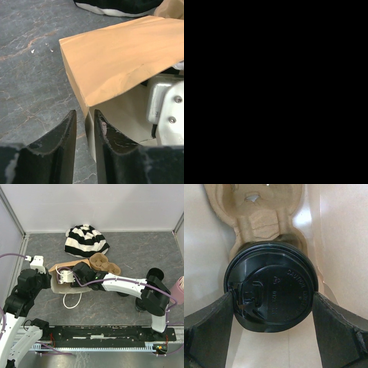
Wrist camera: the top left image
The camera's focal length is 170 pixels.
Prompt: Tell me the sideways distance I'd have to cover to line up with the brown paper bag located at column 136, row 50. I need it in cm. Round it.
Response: Around 5 centimeters to the right.

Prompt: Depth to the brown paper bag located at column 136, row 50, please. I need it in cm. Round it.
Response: Around 16 centimeters.

